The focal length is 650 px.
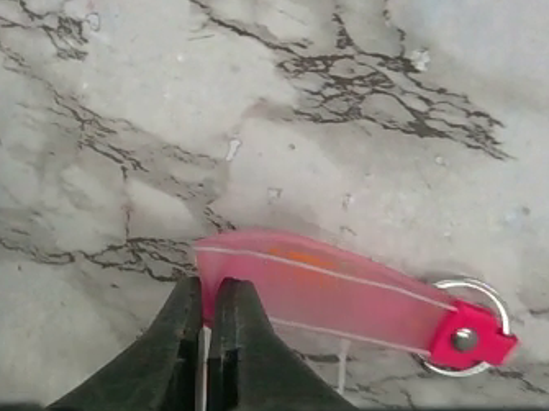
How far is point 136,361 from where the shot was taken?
0.312ft

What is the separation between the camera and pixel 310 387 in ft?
0.280

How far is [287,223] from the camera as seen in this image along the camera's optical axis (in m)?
0.183

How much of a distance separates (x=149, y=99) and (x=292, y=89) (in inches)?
1.57

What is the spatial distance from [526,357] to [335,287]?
0.062m

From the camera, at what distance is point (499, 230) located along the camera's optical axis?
19.0 centimetres

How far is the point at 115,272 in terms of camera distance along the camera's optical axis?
7.03 inches

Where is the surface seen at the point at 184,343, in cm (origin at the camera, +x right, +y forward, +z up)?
(-1.4, 10.2, -2.2)

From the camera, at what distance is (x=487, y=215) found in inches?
7.44

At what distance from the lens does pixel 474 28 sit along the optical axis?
0.614 feet

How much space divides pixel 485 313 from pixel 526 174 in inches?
1.66

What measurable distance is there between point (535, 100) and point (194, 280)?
0.375 ft

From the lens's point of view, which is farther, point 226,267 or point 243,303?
point 226,267

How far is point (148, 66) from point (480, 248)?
0.354 feet

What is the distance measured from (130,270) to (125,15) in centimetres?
7.1

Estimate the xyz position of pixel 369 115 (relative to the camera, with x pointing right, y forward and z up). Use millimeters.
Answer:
(27, 185, 25)

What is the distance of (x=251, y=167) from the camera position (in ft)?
0.596

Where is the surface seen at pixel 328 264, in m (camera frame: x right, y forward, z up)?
(0.015, 0.182, -0.017)

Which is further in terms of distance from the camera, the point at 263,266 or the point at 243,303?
the point at 263,266

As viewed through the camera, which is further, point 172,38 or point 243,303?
point 172,38

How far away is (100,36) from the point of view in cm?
17.6
